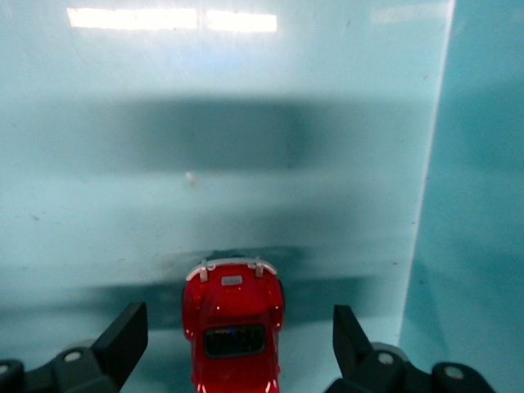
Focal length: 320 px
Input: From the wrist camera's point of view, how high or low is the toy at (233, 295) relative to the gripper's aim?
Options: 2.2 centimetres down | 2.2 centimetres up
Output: 2.2 centimetres up
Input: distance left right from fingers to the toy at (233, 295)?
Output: 0.2 centimetres to the left
